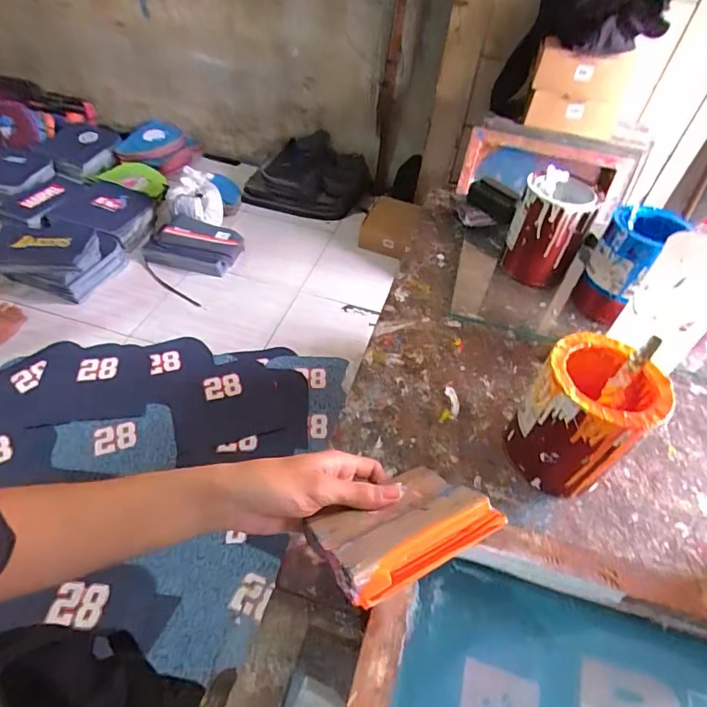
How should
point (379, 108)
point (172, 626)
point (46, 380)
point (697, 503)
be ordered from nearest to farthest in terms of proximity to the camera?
point (697, 503) < point (172, 626) < point (46, 380) < point (379, 108)

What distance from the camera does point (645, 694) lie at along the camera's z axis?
1.236 feet

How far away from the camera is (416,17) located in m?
1.45

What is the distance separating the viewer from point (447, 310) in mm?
679

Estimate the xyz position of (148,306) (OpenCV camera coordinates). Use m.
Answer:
(-0.644, -0.149, 1.463)

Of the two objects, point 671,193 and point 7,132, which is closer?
point 671,193

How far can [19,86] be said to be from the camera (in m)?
2.13

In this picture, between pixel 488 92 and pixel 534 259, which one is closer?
pixel 534 259

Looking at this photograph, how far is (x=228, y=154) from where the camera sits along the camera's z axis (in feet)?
7.19

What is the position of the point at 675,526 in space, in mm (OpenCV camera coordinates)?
(335, 180, 484)

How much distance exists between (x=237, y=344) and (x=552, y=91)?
1127 mm

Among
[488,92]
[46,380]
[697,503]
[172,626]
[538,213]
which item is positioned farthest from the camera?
[488,92]

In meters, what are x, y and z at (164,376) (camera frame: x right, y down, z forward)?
(-0.522, 0.063, 1.289)

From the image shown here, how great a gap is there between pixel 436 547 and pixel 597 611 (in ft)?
0.70

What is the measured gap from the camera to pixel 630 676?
0.38 meters

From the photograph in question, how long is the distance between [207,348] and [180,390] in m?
0.16

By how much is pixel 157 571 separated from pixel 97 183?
57.82 inches

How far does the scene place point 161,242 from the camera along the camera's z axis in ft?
5.20

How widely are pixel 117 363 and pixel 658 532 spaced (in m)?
1.28

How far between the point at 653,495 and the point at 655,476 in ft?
0.09

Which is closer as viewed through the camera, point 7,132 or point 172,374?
point 172,374

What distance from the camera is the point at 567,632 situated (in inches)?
15.83

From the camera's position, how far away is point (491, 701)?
368mm
